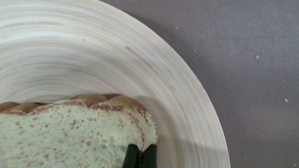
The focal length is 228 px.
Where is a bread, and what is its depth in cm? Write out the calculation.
Pixel: (62, 143)
Edges: (0, 156), (150, 115)
Size in pixels = sqrt((150 - 0)**2 + (156 - 115)**2) = 156 px
True size ~ 12.1 cm
Distance from the camera = focal length * true size / size in pixels = 228 * 12.1 / 156 = 17.7 cm
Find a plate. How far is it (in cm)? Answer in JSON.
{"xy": [84, 44], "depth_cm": 16.7}
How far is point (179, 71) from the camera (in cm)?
15.5
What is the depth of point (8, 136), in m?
0.170
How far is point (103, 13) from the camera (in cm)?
15.3
